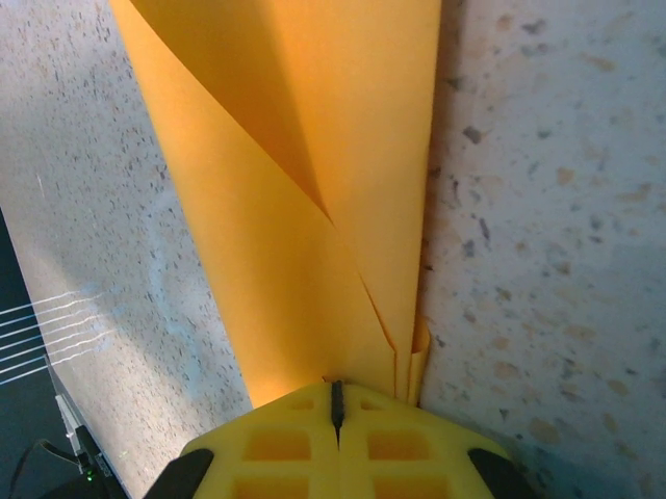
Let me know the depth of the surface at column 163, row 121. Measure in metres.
0.098 m
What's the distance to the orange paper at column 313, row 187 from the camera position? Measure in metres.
0.078 m
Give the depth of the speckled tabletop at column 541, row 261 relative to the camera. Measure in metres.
0.054 m
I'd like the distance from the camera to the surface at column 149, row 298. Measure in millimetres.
182 mm
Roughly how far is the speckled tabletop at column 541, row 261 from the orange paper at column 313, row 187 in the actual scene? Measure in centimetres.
4.2 cm
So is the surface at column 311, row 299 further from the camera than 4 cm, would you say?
yes
